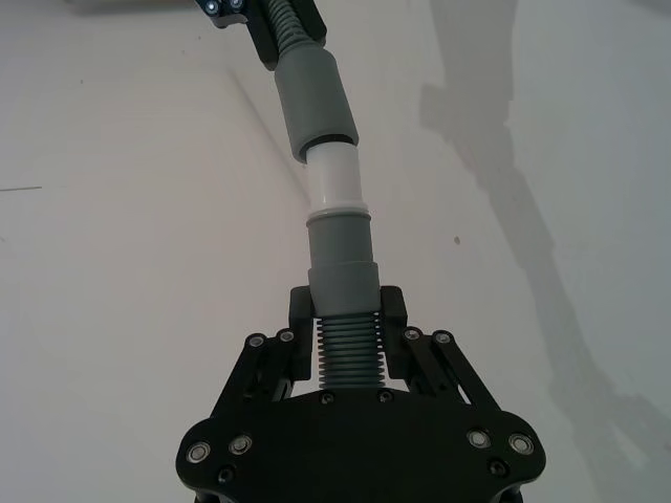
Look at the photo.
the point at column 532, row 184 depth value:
20.5 cm
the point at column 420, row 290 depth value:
29.3 cm
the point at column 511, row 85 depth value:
21.0 cm
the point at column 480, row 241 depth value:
23.9 cm
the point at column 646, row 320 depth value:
16.6 cm
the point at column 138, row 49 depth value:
57.7 cm
